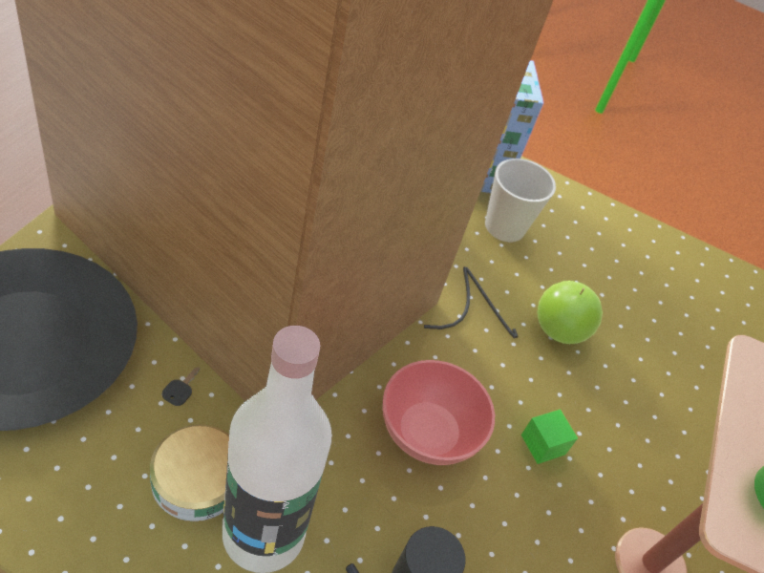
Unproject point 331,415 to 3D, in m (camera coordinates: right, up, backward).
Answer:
(-0.052, -0.135, -0.819)

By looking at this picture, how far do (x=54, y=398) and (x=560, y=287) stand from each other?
0.555 m

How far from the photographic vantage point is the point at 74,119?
753mm

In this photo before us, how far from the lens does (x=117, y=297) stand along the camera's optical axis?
843 millimetres

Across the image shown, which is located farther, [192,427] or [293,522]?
[192,427]

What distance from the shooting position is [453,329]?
3.026 feet

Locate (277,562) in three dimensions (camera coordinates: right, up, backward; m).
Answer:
(-0.092, -0.244, -0.692)

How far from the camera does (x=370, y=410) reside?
2.729ft

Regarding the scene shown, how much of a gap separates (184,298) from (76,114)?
0.202 m

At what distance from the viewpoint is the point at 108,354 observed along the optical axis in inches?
31.57

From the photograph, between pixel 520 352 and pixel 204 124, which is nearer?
pixel 204 124

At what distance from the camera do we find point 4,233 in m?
1.336

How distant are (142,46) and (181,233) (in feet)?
0.583

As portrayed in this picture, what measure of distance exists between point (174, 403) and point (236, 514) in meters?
0.194

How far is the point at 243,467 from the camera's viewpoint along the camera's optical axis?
1.866ft

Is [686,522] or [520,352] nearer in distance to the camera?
[686,522]

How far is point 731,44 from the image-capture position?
2988 mm
